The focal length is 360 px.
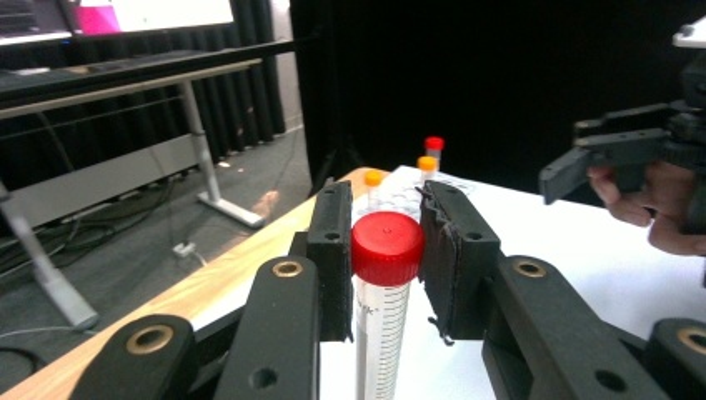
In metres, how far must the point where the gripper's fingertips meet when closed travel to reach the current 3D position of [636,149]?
0.216

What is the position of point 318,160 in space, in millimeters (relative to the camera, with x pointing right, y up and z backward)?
(-161, 188, -1706)

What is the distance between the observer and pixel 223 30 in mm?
2152

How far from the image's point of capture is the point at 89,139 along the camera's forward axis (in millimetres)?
1704

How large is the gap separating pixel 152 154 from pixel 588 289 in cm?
172.8

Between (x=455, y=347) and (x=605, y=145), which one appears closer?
(x=605, y=145)

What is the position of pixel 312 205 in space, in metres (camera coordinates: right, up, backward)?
(-0.073, -0.009, -0.649)

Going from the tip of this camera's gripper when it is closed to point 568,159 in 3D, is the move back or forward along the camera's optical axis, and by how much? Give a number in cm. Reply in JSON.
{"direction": "forward", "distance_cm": 13.7}

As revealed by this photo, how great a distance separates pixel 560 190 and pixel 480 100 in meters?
0.929

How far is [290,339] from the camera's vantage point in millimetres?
52

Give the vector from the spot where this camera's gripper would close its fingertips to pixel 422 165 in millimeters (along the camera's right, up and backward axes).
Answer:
(76, 51, -333)

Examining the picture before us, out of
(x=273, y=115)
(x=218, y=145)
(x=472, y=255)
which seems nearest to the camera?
(x=472, y=255)

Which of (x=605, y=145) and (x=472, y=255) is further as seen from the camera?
(x=605, y=145)

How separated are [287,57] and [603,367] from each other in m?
2.962

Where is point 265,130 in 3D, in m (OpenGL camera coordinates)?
(-0.643, 0.515, -2.661)

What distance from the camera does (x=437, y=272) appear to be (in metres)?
0.086

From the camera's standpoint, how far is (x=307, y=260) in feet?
0.230

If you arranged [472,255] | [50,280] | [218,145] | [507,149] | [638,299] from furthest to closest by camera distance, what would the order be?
[218,145] > [50,280] > [507,149] > [638,299] > [472,255]

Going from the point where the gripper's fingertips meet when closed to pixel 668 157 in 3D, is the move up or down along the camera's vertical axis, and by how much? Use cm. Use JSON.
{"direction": "up", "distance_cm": 3.5}

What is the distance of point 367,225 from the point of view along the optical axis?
96 millimetres

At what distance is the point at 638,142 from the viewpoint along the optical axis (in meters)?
0.232

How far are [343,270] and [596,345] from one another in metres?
0.045

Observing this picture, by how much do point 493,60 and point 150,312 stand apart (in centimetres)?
102.5

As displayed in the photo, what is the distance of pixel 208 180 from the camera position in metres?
1.822

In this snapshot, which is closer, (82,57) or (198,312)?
(198,312)

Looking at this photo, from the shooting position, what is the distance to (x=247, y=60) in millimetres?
1241

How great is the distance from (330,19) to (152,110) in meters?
1.176
